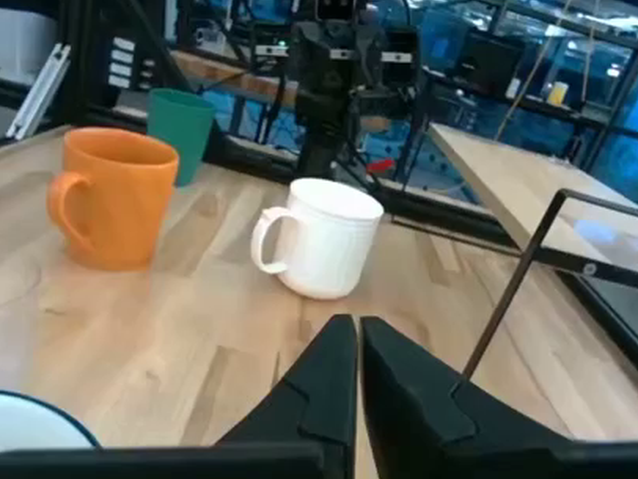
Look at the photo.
Suppose the orange mug at (110, 190) leans over sideways onto the white mug at (333, 214). Which side of the orange mug at (110, 190) should be propped, right or left, camera's view? Answer: right
Which side of the white mug at (333, 214), right or left in the camera view, faces away from the orange mug at (110, 190)? Answer: right
